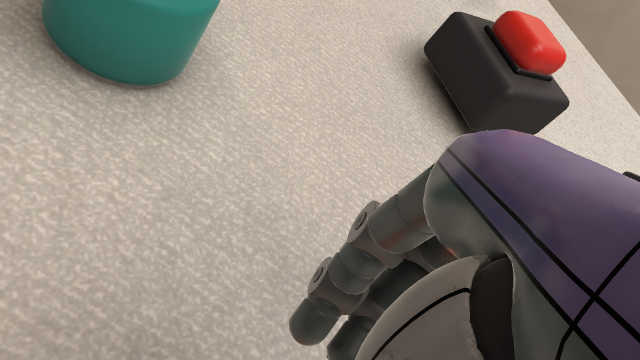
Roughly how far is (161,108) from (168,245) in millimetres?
89

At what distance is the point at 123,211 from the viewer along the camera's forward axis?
0.880ft

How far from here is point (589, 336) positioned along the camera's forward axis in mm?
65

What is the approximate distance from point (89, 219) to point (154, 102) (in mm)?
89

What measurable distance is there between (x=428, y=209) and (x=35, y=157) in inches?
8.08

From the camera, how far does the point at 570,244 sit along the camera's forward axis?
75mm

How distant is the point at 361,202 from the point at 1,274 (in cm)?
20.9

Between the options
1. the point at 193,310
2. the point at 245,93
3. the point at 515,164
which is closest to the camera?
the point at 515,164

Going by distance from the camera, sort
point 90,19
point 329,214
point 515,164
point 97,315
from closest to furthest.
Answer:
point 515,164
point 97,315
point 90,19
point 329,214

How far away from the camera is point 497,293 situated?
0.085m

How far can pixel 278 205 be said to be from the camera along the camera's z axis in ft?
1.064

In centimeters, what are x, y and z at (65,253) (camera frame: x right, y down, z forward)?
(-10.7, 3.1, 24.1)

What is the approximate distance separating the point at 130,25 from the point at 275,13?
0.182 m

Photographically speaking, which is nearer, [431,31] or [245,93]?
[245,93]

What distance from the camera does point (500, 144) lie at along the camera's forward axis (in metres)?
0.117

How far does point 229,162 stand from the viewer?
324mm

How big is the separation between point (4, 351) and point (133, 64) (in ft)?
0.511

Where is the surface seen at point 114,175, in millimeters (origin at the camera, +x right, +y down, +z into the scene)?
(-100, -2, 278)

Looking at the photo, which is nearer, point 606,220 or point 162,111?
point 606,220

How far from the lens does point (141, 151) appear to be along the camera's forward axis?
0.295 meters

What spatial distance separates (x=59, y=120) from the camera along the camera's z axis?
27.9cm

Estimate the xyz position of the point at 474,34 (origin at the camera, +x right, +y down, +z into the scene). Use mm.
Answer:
(130, -122, 480)

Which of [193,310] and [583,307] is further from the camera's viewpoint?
[193,310]
